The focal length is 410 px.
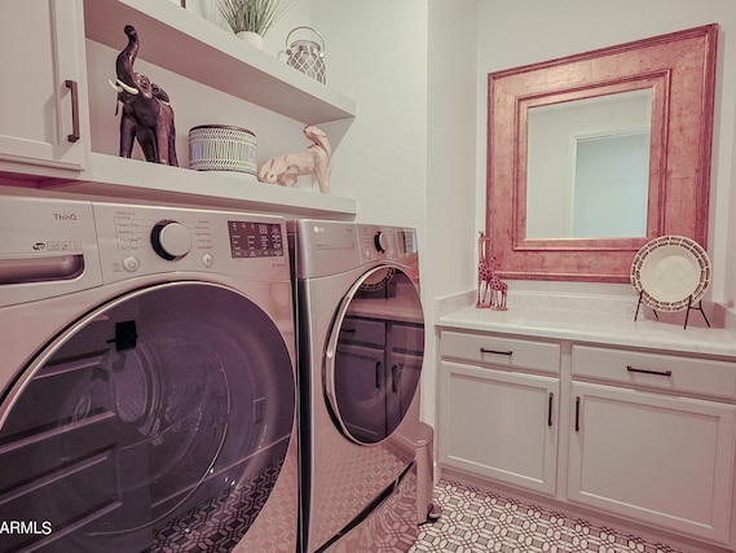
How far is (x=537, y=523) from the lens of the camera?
170 centimetres

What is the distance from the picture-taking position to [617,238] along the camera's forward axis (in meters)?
2.01

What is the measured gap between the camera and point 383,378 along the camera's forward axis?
135cm

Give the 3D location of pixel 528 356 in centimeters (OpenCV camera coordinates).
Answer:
(67, 34, 171)

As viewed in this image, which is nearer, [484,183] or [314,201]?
[314,201]

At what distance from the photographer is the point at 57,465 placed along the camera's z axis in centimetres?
64

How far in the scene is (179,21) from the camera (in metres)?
1.21

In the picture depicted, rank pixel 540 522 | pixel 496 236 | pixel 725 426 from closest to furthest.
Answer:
pixel 725 426 < pixel 540 522 < pixel 496 236

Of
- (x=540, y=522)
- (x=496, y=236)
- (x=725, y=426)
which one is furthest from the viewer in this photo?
(x=496, y=236)

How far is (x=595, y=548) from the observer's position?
156 cm

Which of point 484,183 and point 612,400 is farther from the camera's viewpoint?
point 484,183

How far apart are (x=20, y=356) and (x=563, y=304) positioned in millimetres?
2187

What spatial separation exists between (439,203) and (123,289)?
1509 millimetres

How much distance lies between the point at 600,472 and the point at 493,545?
51 centimetres

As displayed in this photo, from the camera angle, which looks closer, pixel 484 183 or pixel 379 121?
pixel 379 121

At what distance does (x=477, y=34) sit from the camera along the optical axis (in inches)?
91.4

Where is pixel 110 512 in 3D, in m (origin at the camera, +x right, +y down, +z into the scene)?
(-0.44, 0.41, 0.71)

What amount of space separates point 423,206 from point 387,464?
1064 mm

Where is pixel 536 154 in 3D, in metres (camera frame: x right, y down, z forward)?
(0.91, -0.66, 2.19)

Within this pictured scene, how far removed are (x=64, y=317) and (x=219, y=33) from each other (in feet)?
3.64

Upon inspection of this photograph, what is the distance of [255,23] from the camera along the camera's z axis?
5.05ft

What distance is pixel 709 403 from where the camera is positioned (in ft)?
4.63

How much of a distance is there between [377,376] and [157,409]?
2.28 ft
